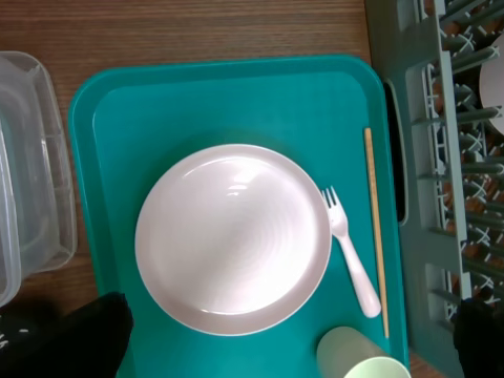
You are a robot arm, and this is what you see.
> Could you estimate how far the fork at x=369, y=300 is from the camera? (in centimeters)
Approximately 37.7 centimeters.
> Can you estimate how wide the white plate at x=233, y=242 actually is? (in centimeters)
Approximately 18.6 centimeters.
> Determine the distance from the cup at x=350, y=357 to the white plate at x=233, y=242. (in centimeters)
Approximately 15.4 centimeters.
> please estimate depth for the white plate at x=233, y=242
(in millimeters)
Approximately 344 millimeters.
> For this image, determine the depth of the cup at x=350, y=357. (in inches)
Approximately 12.2 inches.
